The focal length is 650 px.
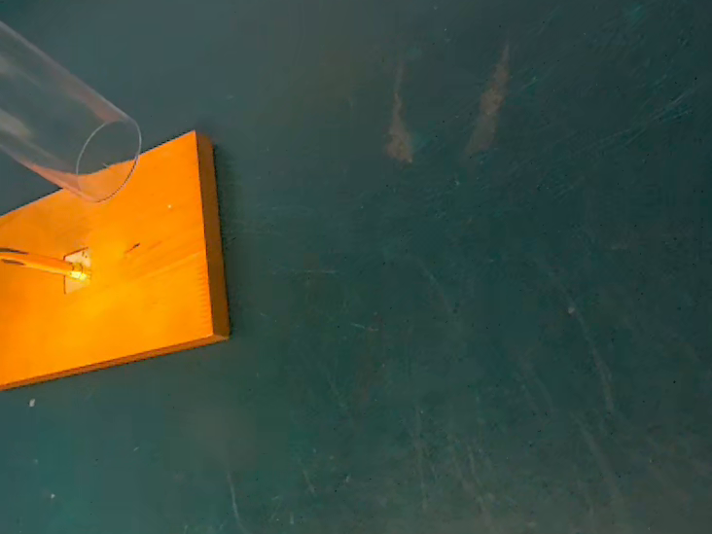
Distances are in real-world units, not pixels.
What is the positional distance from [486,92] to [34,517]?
1.227 feet

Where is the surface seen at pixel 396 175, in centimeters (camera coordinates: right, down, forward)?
(1.7, -4.6, 35.7)

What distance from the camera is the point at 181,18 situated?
0.439m

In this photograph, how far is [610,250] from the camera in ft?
1.029

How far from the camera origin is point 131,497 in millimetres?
385

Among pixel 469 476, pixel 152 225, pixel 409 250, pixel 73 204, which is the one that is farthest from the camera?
pixel 73 204

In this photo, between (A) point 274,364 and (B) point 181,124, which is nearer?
(A) point 274,364

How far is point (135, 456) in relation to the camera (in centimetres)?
38.9

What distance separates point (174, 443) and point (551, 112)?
25.9 cm

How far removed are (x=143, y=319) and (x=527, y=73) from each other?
0.791 ft

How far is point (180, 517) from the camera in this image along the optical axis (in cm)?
36.9

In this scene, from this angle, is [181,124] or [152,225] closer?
[152,225]

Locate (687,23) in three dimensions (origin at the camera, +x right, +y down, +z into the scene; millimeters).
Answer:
(135, -98, 319)

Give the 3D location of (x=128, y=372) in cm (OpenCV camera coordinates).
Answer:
(-14.7, 6.3, 40.3)

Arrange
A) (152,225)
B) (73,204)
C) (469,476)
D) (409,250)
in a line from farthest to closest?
(73,204) > (152,225) > (409,250) > (469,476)

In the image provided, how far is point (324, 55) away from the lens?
38.7cm

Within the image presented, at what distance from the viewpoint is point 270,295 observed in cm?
37.3

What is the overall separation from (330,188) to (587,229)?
12.7cm

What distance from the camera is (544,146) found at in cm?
33.2

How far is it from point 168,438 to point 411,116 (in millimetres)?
221

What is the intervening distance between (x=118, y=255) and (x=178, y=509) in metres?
0.149

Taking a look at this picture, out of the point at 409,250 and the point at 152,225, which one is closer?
the point at 409,250

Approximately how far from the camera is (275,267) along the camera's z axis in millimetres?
374
